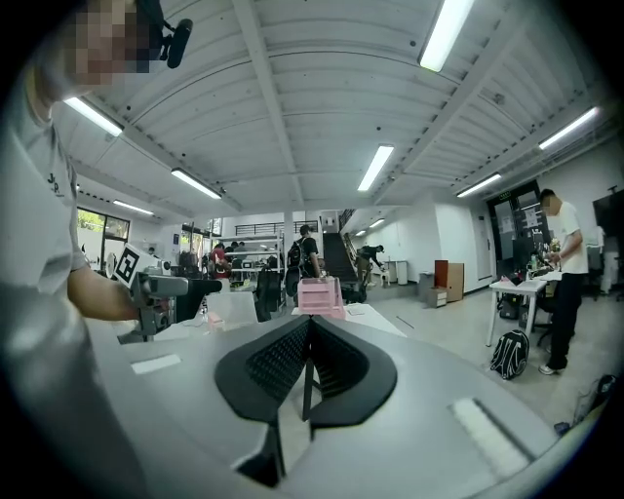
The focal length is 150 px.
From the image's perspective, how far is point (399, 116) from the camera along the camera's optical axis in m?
1.364

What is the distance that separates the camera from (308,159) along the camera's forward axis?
233.1 centimetres

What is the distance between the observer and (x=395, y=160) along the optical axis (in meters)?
2.281

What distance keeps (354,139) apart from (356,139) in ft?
0.094

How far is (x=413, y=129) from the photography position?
4.980 feet

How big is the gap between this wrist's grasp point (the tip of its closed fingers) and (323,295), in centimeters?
95.2

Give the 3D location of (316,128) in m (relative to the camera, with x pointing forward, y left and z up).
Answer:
(1.664, -0.031, 1.525)

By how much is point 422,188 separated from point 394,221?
69.05 inches

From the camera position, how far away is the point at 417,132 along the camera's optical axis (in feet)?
5.101

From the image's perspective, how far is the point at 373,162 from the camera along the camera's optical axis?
5.911 ft

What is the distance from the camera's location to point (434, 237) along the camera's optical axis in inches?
120.87

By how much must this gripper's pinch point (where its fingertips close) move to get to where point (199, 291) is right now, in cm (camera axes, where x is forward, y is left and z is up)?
(13.7, 22.1, -4.4)

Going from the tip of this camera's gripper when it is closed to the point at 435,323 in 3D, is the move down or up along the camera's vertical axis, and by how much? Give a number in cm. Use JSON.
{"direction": "down", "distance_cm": 129.4}

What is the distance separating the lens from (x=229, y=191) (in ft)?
10.444

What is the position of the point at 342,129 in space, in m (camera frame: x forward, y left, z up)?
(1.677, -0.384, 1.536)

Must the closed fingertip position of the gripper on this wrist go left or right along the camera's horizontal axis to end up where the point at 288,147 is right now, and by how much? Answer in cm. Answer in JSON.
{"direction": "left", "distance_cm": 34.8}

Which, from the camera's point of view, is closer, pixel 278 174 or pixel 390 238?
pixel 278 174

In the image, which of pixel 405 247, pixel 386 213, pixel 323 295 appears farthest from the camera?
pixel 386 213

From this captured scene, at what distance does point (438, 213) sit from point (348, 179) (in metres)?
2.394

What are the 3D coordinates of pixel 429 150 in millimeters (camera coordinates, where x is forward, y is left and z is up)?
(1891, -1972, 1588)

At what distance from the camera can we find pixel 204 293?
251 millimetres

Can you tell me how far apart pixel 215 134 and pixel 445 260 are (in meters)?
4.823

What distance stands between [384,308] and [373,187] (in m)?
2.891

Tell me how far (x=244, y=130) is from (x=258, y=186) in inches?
63.64

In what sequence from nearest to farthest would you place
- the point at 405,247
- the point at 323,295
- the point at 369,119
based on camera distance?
the point at 323,295 → the point at 369,119 → the point at 405,247

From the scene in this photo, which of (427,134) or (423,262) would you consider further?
(423,262)
